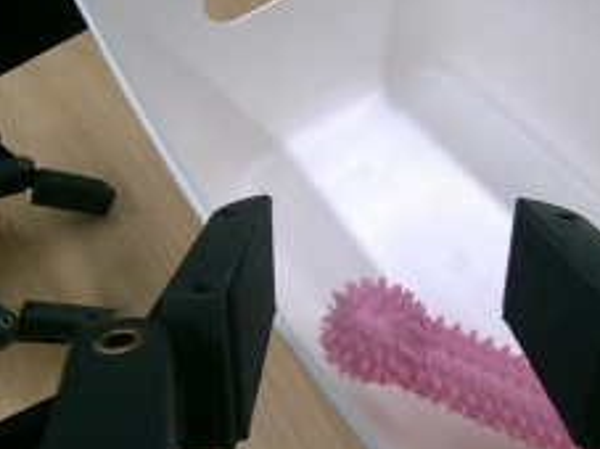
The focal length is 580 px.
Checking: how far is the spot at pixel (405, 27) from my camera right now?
31.0cm.
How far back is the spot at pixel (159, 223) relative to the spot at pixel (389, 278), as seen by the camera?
5.3cm.
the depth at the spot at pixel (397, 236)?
28.5cm.
